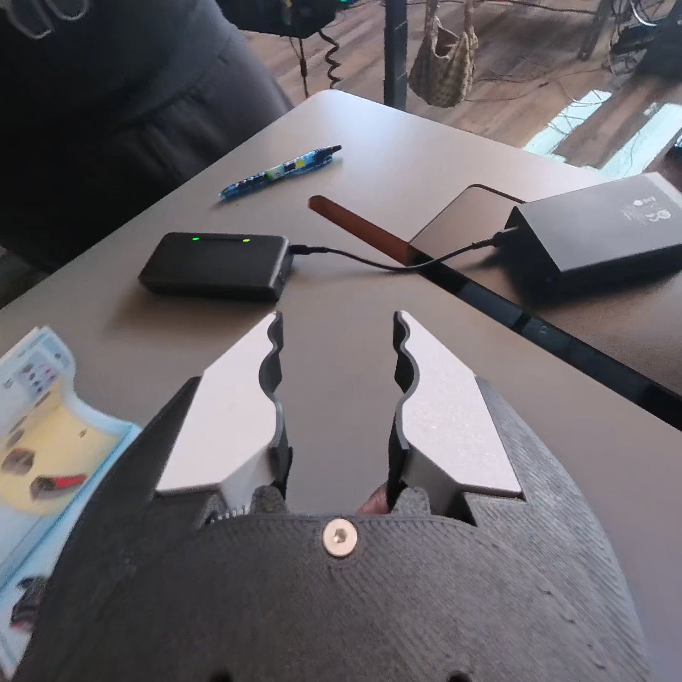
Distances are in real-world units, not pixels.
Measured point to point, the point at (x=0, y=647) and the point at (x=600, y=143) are 227 centimeters apart.
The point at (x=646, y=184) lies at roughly 20 centimeters from the camera.
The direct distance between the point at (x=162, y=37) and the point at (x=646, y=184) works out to 43 centimeters.
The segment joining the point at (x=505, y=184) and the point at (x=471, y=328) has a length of 16 centimeters.
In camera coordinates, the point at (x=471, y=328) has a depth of 20 centimeters.
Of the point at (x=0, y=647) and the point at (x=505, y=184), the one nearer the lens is the point at (x=0, y=647).
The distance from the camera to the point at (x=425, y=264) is 23 centimeters.
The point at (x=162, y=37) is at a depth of 27 centimeters.
